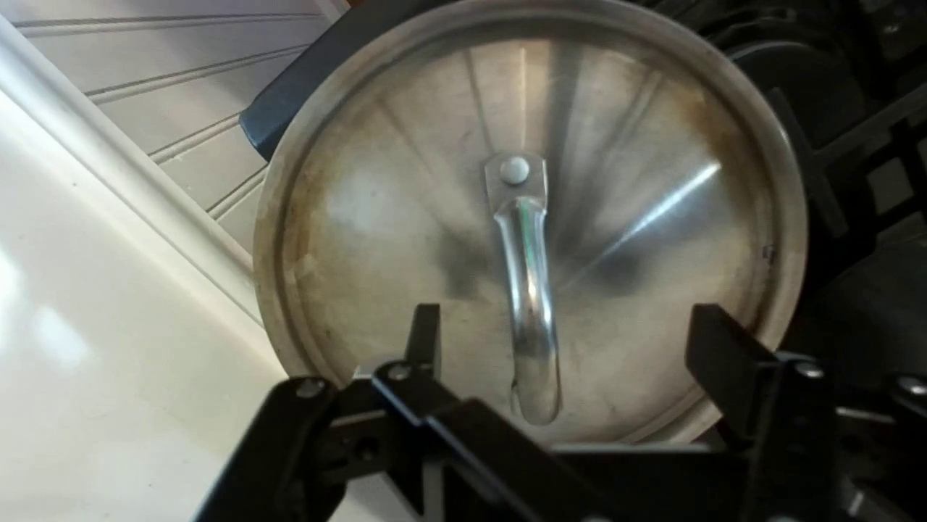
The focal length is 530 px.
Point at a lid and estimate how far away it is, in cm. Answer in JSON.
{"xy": [574, 84], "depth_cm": 16.4}
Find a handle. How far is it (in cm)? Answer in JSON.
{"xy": [516, 169], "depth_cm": 16.5}
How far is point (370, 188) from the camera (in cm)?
18.0
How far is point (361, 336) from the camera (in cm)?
20.2
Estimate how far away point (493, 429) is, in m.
0.092
